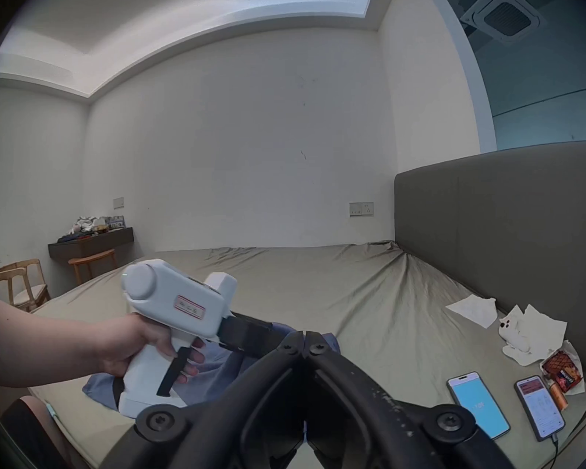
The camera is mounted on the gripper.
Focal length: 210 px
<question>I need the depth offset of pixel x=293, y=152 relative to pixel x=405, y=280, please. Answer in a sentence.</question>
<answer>Pixel x=293, y=152 is 2.1 ft farther back.</answer>
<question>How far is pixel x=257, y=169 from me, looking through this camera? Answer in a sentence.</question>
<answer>Pixel x=257, y=169 sits about 4.7 ft away.</answer>
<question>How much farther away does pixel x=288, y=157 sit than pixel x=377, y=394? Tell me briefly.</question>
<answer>Around 4.5 ft, I think.</answer>
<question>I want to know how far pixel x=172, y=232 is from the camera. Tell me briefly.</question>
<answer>5.2 ft, roughly.</answer>
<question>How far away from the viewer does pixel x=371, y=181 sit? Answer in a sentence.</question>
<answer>That's 4.6 ft.</answer>
